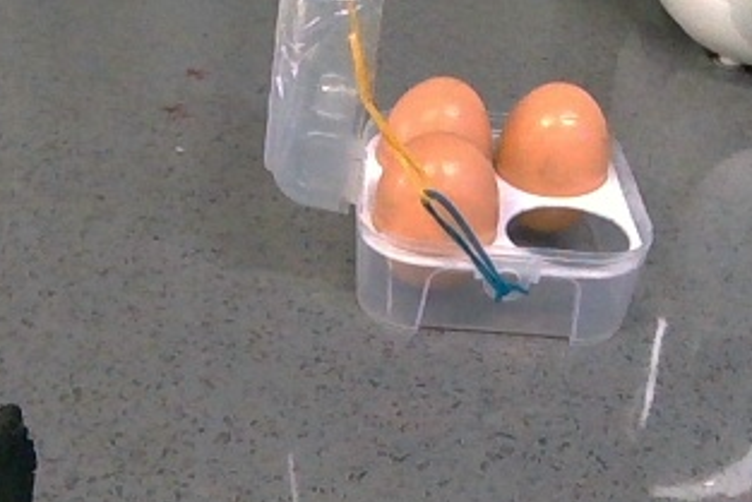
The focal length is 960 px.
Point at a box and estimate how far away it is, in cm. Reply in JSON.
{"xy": [575, 275], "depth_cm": 31.1}
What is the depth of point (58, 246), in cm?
36.4
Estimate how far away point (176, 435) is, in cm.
28.2
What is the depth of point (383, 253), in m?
0.315
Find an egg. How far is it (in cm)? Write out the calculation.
Position in the image: (443, 104)
Opposite edges: (394, 104), (489, 119)
Size in pixels = sqrt((489 - 394)^2 + (119 - 104)^2) = 96 px
True size: about 3.5 cm
Depth = focal length * true size / size in pixels = 960 * 3.5 / 96 = 35.0 cm
